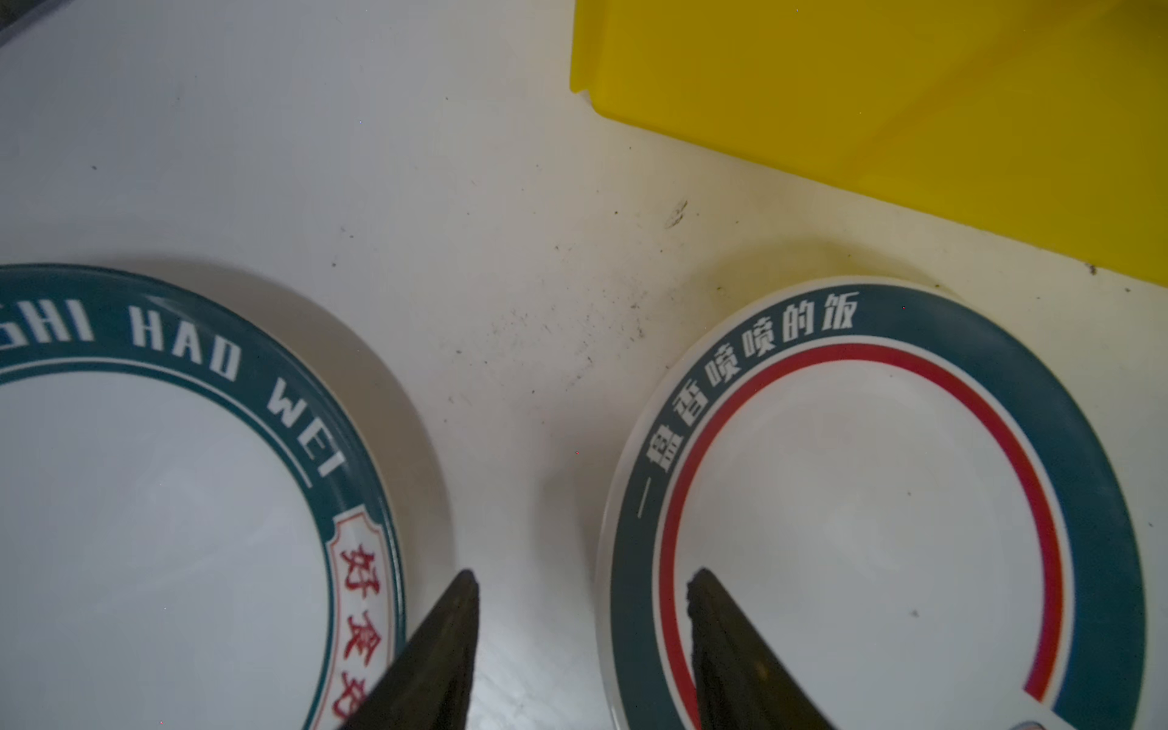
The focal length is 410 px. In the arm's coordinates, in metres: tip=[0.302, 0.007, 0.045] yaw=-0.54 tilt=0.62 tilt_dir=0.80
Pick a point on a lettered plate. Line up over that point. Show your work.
Lettered plate: pixel (201, 566)
Where the gripper would land: (563, 542)
Error right in the picture ≈ -0.104 m
Error up in the picture ≈ -0.002 m
Picture right, in the arm's axes = (cos(yaw), sin(yaw)) = (cos(-0.54), sin(-0.54)) = (0.858, -0.514)
Picture up, in the arm's axes = (-sin(yaw), cos(yaw)) = (0.514, 0.858)
Move = error right * picture right + error up * picture up = -0.104 * (0.858, -0.514) + (-0.002) * (0.514, 0.858) = (-0.090, 0.052) m
New position = tip + move = (0.302, 0.007) + (-0.090, 0.052) = (0.212, 0.059) m
Length of the move = sqrt((-0.090)^2 + 0.052^2) = 0.104 m
Lined up before the move (within 0.02 m)? 0.104 >= 0.02, so no
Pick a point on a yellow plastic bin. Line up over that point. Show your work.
Yellow plastic bin: pixel (987, 112)
Where the gripper would land: (563, 542)
Error right in the picture ≈ 0.112 m
Error up in the picture ≈ 0.115 m
Picture right, in the arm's axes = (cos(yaw), sin(yaw)) = (cos(-0.54), sin(-0.54)) = (0.858, -0.514)
Picture up, in the arm's axes = (-sin(yaw), cos(yaw)) = (0.514, 0.858)
Move = error right * picture right + error up * picture up = 0.112 * (0.858, -0.514) + 0.115 * (0.514, 0.858) = (0.155, 0.041) m
New position = tip + move = (0.302, 0.007) + (0.155, 0.041) = (0.457, 0.048) m
Length of the move = sqrt(0.155^2 + 0.041^2) = 0.160 m
Lined up before the move (within 0.02 m)? 0.160 >= 0.02, so no
